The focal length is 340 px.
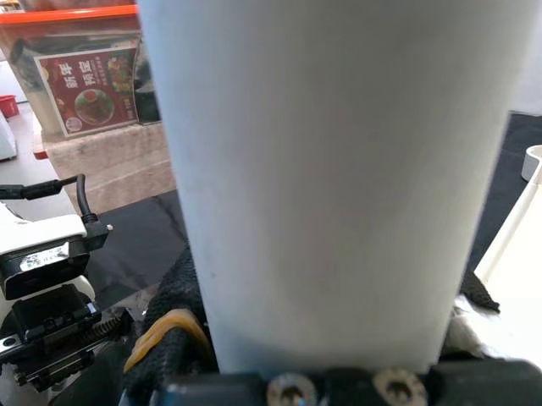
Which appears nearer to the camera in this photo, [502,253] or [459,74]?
[459,74]

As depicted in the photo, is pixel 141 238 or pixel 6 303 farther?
pixel 141 238

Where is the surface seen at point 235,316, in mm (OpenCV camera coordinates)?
(-7, 22, 63)

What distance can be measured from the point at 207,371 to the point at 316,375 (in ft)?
0.072

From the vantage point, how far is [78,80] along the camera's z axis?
497 mm

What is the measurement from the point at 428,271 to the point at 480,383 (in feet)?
0.056

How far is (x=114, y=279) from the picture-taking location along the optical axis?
356mm

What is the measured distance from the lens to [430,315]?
2.43 inches

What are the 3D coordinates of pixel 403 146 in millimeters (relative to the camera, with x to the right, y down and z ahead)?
(17, -7, 44)

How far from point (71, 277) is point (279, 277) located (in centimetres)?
20.6

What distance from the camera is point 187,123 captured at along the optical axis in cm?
5.0

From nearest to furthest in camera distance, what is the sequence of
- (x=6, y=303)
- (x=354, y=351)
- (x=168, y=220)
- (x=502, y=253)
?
(x=354, y=351), (x=6, y=303), (x=502, y=253), (x=168, y=220)

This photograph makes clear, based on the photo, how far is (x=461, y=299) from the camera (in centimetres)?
7.0

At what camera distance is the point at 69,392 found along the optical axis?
220mm

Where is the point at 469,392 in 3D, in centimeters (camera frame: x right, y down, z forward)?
(2.9, 2.8, 5.0)

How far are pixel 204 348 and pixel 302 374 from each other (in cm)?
2.0

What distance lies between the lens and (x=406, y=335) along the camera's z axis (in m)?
0.061

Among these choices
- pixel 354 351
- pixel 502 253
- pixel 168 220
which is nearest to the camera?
pixel 354 351

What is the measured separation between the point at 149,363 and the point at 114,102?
1.783 ft

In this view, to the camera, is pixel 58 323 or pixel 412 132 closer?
pixel 412 132

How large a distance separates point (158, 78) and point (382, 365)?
0.062 meters

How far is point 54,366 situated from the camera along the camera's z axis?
221 mm

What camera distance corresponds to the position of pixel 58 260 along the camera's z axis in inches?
7.42
